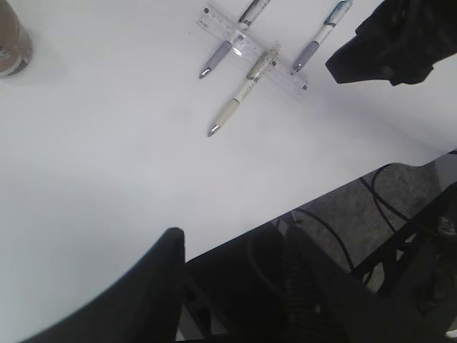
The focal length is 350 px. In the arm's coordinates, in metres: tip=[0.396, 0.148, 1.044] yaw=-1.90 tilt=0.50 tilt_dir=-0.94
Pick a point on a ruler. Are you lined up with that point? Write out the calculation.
Ruler: pixel (211, 19)
Spot straight below the gripper: (155, 196)
Gap right in the picture ≈ 0.064 m
Gap up in the picture ≈ 0.210 m
Picture right, in the arm's axes = (cos(yaw), sin(yaw)) = (cos(-1.90), sin(-1.90)) = (-0.323, -0.946)
Picture up, in the arm's axes = (-sin(yaw), cos(yaw)) = (0.946, -0.323)
Move = gap right * picture right + gap up * picture up = 0.064 * (-0.323, -0.946) + 0.210 * (0.946, -0.323) = (0.178, -0.128) m
New position = tip + move = (0.396, 0.148) + (0.178, -0.128) = (0.574, 0.020) m
Length of the move = sqrt(0.178^2 + (-0.128)^2) = 0.219 m
Lined up (within 0.02 m)? 0.219 >= 0.02, so no
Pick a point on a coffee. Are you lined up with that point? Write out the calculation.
Coffee: pixel (15, 41)
Spot straight below the gripper: (155, 196)
Gap right in the picture ≈ -0.126 m
Gap up in the picture ≈ 0.139 m
Picture right, in the arm's axes = (cos(yaw), sin(yaw)) = (cos(-1.90), sin(-1.90)) = (-0.323, -0.946)
Picture up, in the arm's axes = (-sin(yaw), cos(yaw)) = (0.946, -0.323)
Move = gap right * picture right + gap up * picture up = -0.126 * (-0.323, -0.946) + 0.139 * (0.946, -0.323) = (0.172, 0.074) m
New position = tip + move = (0.396, 0.148) + (0.172, 0.074) = (0.568, 0.222) m
Length of the move = sqrt(0.172^2 + 0.074^2) = 0.187 m
Lined up (within 0.02 m)? 0.187 >= 0.02, so no
